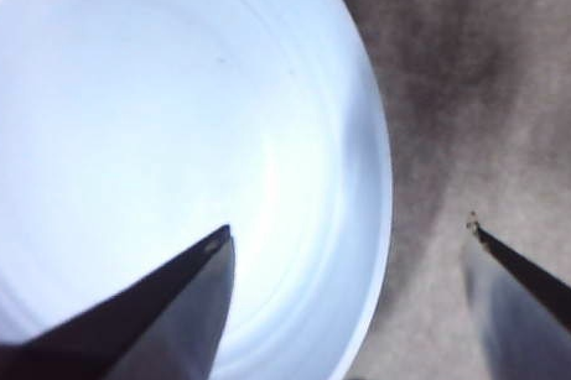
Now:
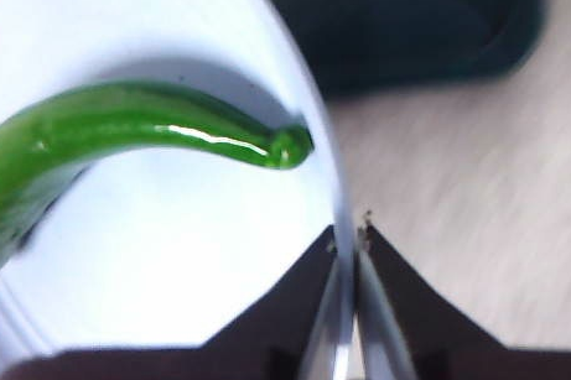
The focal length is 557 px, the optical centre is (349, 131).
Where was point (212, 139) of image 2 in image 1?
out of view
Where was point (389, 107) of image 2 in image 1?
out of view
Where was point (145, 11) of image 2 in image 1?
out of view
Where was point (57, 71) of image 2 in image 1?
out of view
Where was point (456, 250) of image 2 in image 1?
[479, 146]
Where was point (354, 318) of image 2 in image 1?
on the gripper
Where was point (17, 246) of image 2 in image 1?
out of view
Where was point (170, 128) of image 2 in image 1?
out of view
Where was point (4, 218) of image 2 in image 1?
out of view
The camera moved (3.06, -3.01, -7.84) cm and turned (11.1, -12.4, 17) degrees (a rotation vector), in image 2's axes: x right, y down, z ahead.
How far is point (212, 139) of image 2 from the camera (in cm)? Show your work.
Same point in image 1: out of view, so can't triangulate
Depth by eye ≈ 13.9 cm
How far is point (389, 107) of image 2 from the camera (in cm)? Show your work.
Same point in image 1: out of view, so can't triangulate
Depth by eye ≈ 23.1 cm
